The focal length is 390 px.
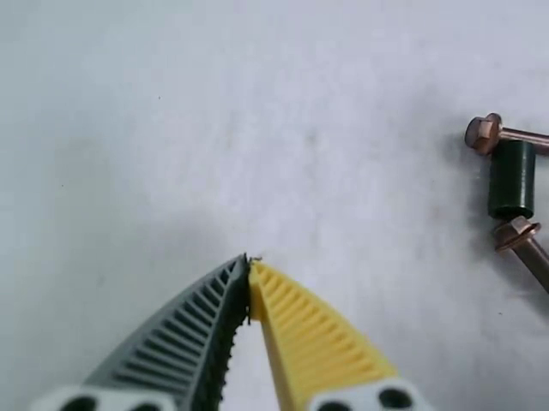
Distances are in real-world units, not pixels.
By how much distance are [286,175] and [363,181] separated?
0.04 metres

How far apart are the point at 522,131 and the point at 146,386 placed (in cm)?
18.9

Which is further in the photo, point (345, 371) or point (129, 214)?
point (129, 214)

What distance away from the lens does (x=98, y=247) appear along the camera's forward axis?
0.592 feet

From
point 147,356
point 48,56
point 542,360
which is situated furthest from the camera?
point 48,56

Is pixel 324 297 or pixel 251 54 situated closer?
pixel 324 297

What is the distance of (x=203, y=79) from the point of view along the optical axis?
0.702 feet

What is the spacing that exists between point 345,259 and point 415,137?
0.240 feet

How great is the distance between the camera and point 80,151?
200 mm

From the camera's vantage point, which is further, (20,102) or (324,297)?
(20,102)

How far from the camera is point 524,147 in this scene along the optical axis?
176mm

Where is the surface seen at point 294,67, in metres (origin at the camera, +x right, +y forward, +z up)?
(0.010, 0.213, 0.076)

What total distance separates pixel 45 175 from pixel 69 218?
0.03m

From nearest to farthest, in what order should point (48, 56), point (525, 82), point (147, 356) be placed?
point (147, 356) < point (525, 82) < point (48, 56)

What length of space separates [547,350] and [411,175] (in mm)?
93

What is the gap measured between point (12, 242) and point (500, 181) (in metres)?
0.23

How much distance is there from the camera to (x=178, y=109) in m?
0.21

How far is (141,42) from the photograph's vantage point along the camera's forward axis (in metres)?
0.23

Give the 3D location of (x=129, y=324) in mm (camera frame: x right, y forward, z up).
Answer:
(-63, 168, -51)

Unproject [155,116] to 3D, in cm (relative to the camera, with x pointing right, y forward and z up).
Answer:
(-6.4, 20.7, 4.7)

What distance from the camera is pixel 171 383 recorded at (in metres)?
0.08

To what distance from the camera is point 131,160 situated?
0.20 m

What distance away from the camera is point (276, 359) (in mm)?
96
